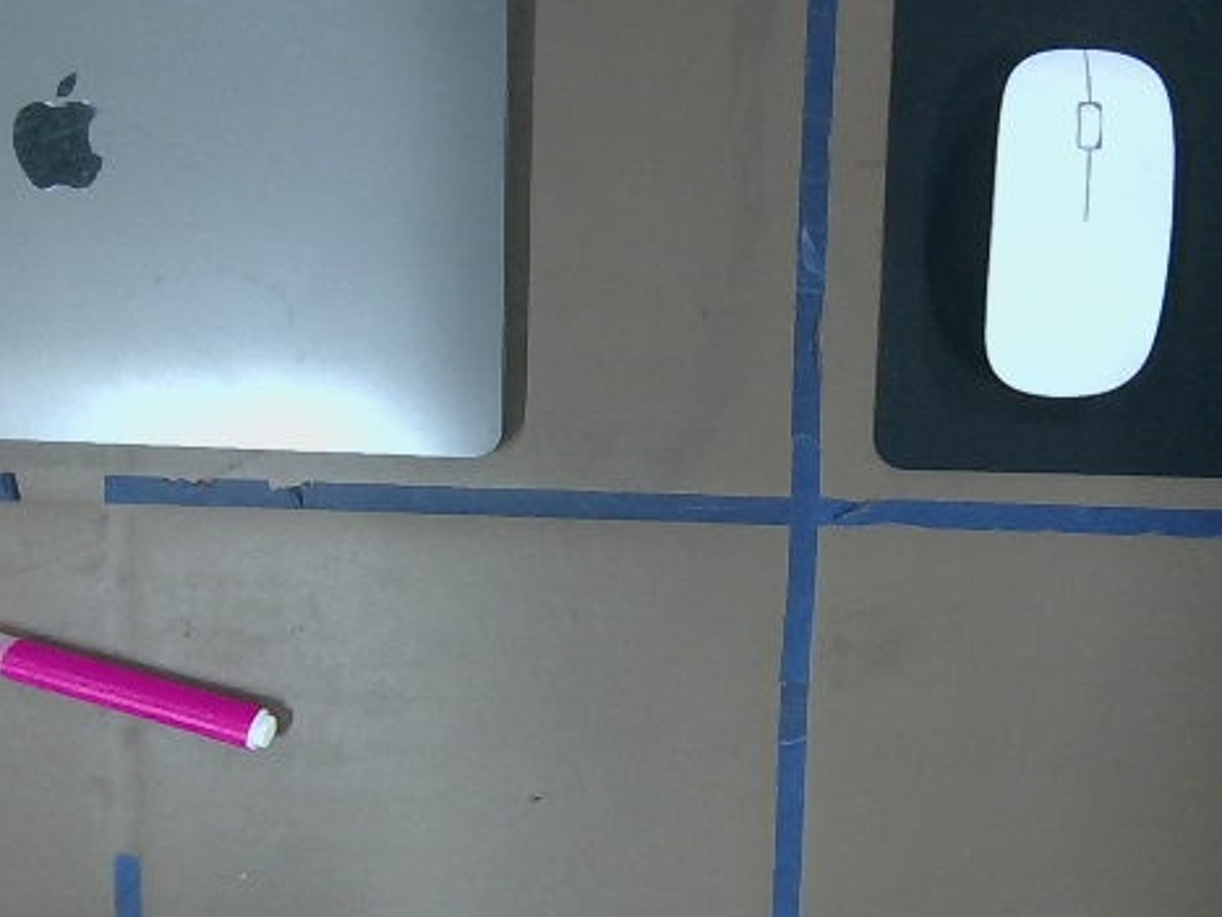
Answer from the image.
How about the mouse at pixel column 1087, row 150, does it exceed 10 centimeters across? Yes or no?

No.

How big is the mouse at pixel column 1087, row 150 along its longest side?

About 11.1 centimeters.

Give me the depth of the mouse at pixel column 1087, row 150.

About 39.2 centimeters.

